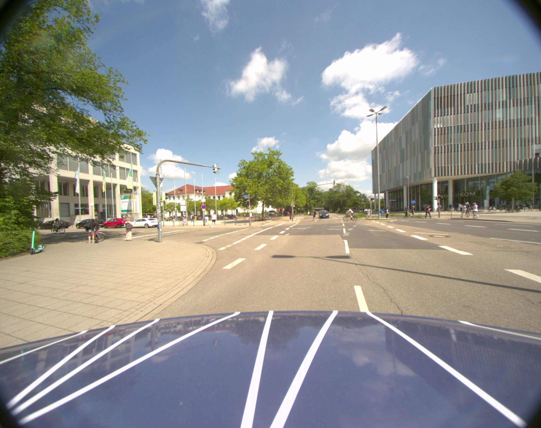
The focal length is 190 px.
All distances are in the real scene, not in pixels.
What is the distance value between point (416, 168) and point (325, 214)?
105 ft

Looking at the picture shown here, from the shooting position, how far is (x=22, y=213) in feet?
34.7

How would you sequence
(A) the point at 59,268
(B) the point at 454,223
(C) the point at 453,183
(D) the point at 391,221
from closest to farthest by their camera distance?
(A) the point at 59,268
(B) the point at 454,223
(D) the point at 391,221
(C) the point at 453,183

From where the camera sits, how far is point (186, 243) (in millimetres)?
11906

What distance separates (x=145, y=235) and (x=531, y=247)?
23.5 metres

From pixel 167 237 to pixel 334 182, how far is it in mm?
24602

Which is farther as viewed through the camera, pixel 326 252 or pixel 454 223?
pixel 454 223

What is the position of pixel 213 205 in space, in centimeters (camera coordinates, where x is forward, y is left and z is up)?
(4896, 1497, 278)

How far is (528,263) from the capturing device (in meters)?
5.00

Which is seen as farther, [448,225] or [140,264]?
[448,225]

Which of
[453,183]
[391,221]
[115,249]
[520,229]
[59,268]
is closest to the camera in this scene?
[59,268]

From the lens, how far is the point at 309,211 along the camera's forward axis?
78939 mm

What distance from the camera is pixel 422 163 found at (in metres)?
47.1

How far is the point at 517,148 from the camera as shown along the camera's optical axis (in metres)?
39.6

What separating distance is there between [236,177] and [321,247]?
2518cm

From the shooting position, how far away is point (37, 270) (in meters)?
6.03

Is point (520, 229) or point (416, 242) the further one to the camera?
point (520, 229)

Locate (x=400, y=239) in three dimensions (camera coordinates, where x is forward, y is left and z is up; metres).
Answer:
(9.62, -6.52, -1.19)

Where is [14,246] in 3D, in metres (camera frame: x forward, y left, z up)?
(7.95, 10.74, -1.28)

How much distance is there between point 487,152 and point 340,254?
189 ft

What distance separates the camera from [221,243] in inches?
451

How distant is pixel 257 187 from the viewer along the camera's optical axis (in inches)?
1142

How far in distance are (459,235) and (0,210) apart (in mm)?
22652
